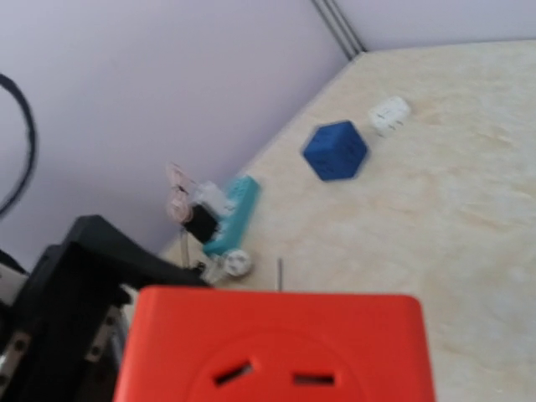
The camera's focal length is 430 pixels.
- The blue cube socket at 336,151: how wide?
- 77 mm
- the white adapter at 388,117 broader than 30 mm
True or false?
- true
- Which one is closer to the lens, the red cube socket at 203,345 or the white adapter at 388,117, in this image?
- the red cube socket
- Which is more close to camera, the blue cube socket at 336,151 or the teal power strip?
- the blue cube socket
